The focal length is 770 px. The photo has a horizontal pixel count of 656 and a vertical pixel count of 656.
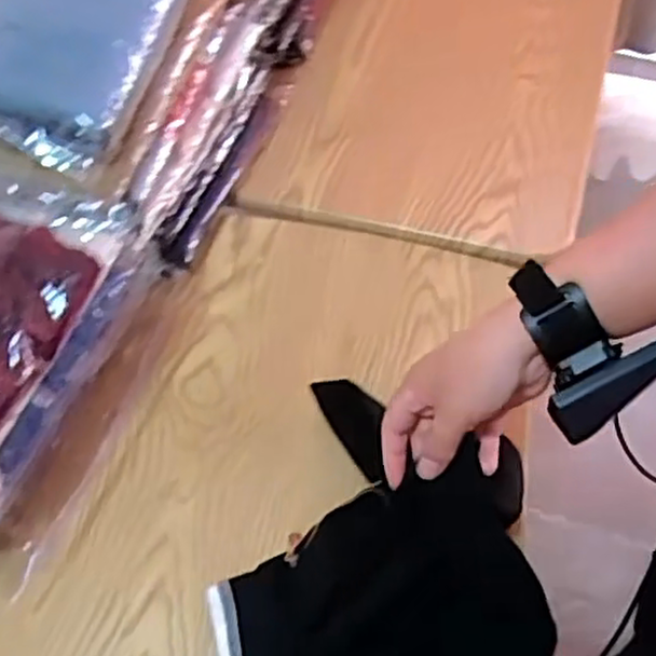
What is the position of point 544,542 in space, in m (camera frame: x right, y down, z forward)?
(0.357, 0.354, 1.240)

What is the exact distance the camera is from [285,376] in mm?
667

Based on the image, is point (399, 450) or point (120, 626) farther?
point (120, 626)

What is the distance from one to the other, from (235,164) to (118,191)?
0.601 feet

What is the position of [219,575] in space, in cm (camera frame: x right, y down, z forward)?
(-8.4, 19.2, 59.3)

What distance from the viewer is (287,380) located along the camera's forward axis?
66.4 centimetres

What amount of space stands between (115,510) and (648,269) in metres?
0.44

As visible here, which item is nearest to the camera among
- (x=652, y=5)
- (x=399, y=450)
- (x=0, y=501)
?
(x=399, y=450)

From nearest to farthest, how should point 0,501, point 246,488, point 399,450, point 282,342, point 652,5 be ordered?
1. point 399,450
2. point 0,501
3. point 246,488
4. point 282,342
5. point 652,5

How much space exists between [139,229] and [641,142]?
1637 mm

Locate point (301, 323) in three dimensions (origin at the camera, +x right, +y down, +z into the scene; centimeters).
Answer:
(-2.4, -0.4, 70.6)

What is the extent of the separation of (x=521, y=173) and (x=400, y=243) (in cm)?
15.1

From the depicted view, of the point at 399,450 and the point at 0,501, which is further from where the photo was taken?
the point at 0,501

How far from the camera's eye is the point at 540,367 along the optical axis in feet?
1.43

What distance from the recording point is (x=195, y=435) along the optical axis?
0.66 m

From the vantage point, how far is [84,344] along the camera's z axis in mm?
624

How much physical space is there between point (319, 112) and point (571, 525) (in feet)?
2.61

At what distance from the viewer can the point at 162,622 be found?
0.58m

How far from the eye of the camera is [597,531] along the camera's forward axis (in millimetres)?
1227

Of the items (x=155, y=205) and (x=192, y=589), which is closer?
(x=192, y=589)

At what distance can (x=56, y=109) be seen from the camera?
58.8 cm

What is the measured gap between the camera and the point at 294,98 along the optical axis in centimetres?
83.4

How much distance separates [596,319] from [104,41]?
42.7 centimetres
